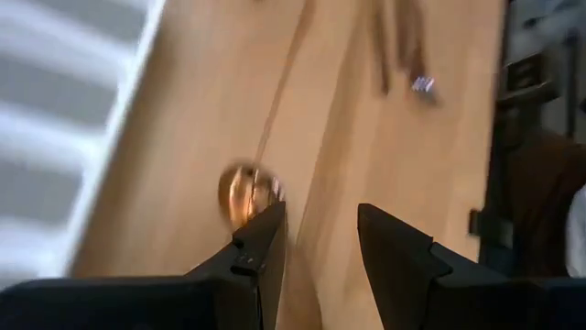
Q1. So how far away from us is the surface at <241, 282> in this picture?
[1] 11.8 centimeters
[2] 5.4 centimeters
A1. 2

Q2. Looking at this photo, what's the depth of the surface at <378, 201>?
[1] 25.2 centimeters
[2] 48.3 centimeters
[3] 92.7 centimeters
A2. 1

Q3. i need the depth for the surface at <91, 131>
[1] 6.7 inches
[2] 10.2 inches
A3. 1

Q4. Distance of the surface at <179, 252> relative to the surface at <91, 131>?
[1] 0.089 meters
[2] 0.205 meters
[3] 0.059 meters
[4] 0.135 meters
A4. 1

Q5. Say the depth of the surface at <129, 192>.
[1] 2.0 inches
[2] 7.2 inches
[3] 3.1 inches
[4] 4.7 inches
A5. 2

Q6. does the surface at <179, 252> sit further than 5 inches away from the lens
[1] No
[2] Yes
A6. 2

